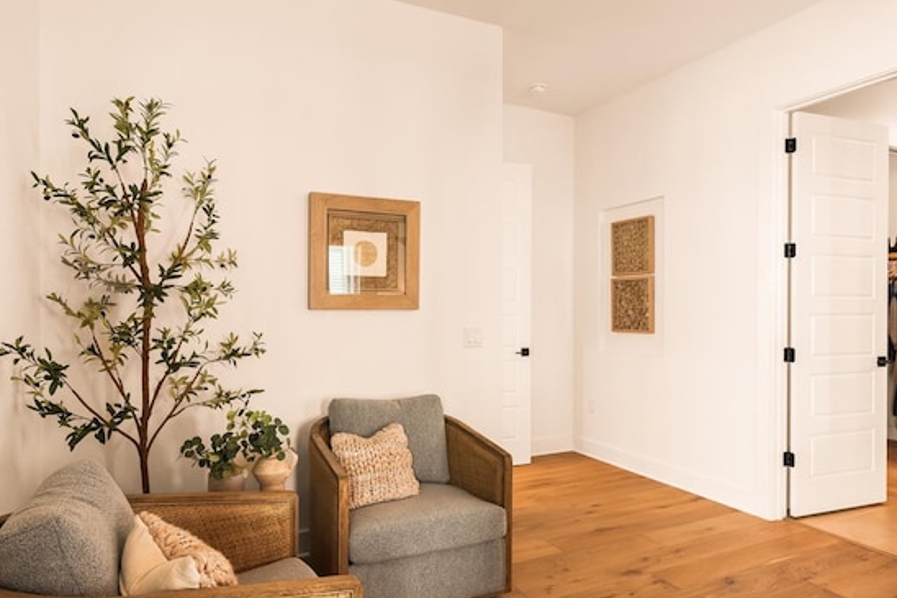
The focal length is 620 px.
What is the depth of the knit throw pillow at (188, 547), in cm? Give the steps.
Edges: (137, 513), (234, 585)
Actual size ~ 32.5 cm
Size in pixels = sqrt((234 - 137)**2 + (585 - 513)**2) = 121 px
Distance from the camera = focal length * actual size / size in pixels = 620 * 32.5 / 121 = 166.5 cm
